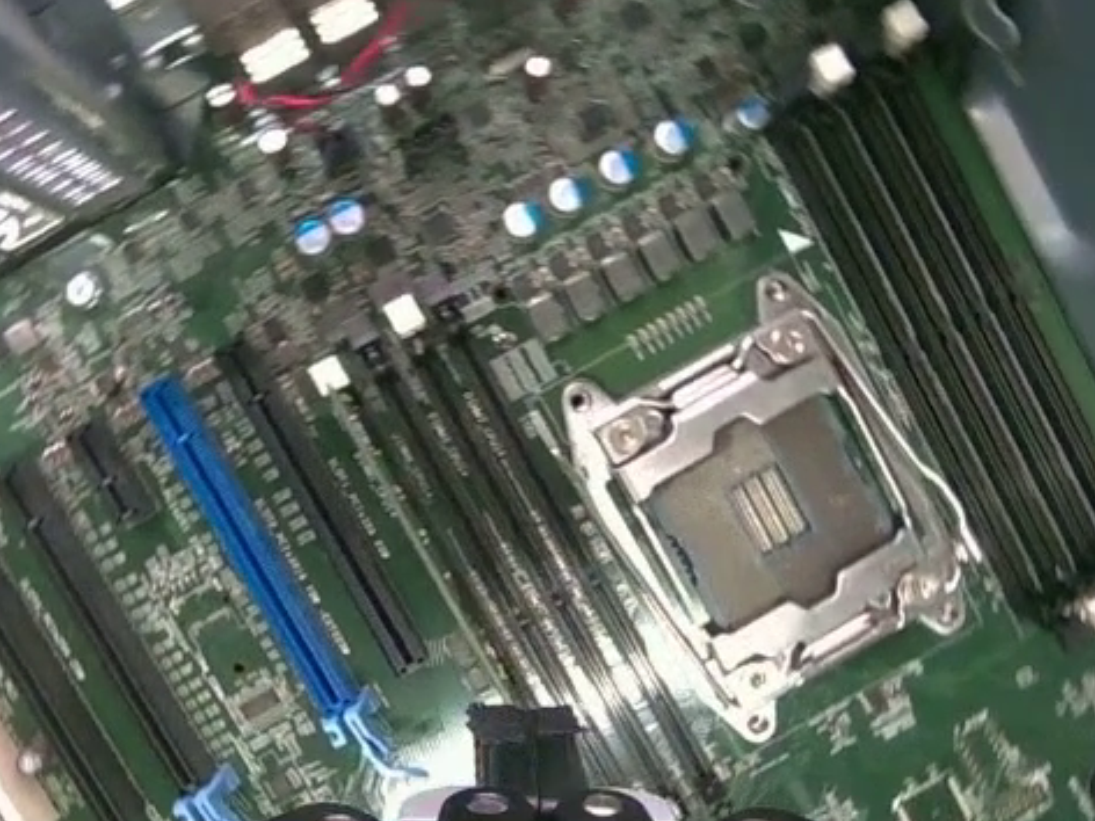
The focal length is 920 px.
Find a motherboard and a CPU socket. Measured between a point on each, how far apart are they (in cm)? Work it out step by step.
Motherboard: at (615, 367), depth ≈ 22.6 cm
CPU socket: at (759, 488), depth ≈ 22.6 cm
Difference across the image ≈ 4.7 cm
Depth difference = 22.6 - 22.6 = 0.0 cm
Straight-line distance = sqrt(difference across the image^2 + depth difference^2) = sqrt(4.7^2 + 0.0^2) = 4.7 cm
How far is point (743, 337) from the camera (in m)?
0.223
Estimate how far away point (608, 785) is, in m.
0.230
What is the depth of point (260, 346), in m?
0.223
